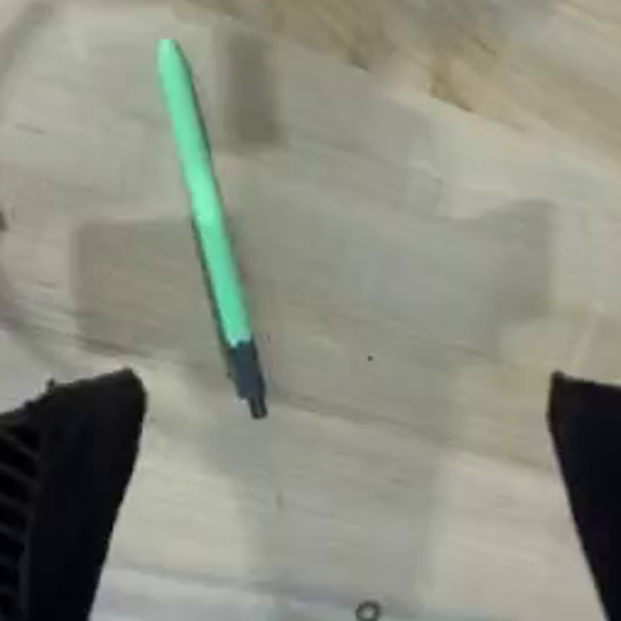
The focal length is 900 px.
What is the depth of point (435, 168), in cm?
35.3
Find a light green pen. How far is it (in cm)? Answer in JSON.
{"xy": [227, 303], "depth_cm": 34.0}
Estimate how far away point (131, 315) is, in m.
0.346
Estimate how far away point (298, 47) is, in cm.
32.8
